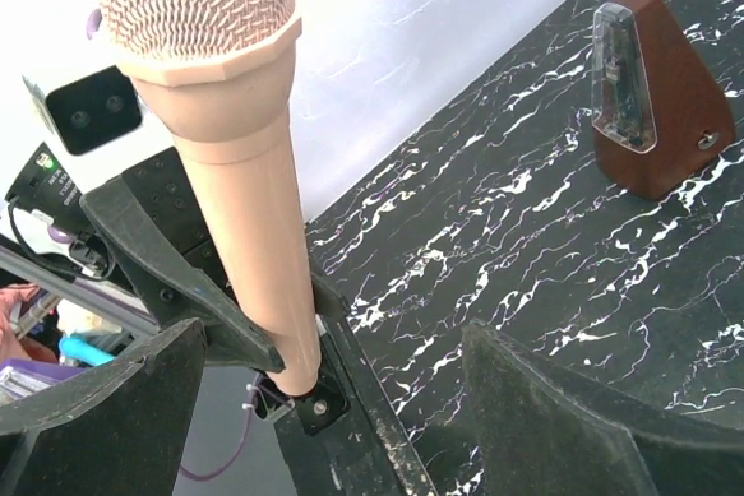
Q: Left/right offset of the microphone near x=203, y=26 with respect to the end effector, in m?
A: 0.027 metres left or so.
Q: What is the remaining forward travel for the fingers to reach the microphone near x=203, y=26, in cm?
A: About 2.4 centimetres, forward only.
